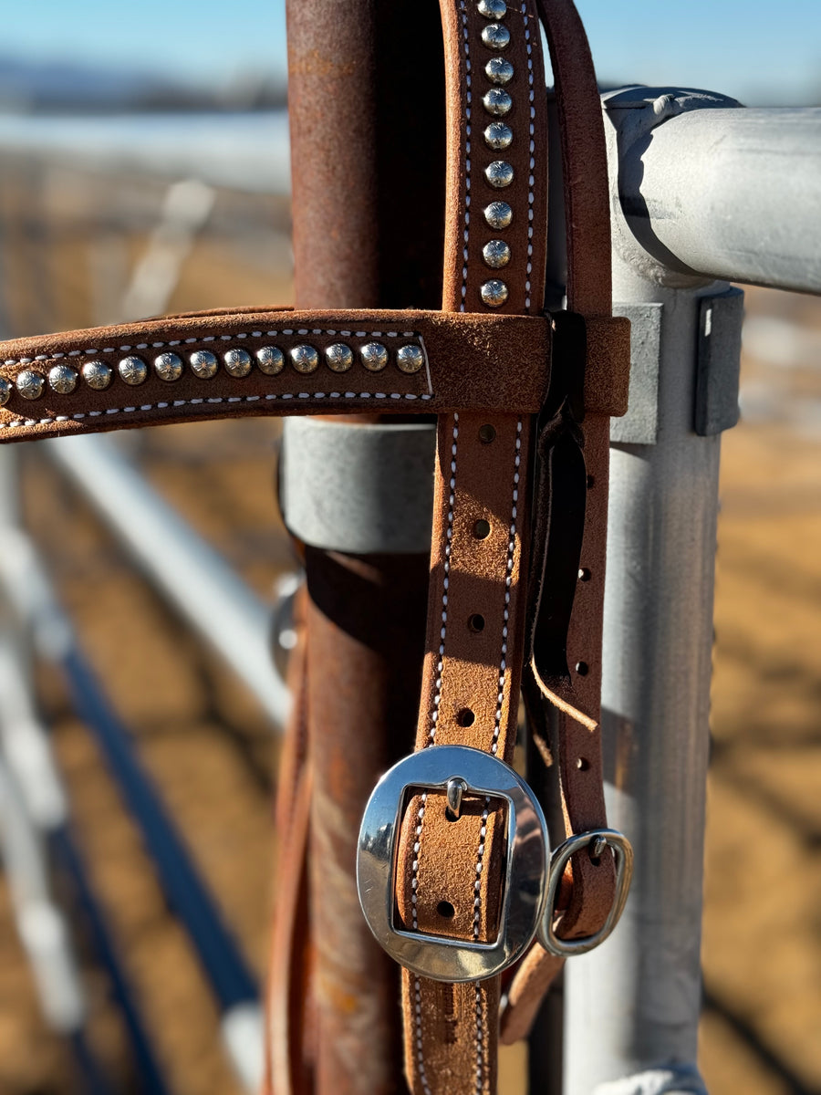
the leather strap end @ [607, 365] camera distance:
49 cm
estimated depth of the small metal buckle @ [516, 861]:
50 cm
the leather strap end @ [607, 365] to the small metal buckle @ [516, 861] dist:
14 cm
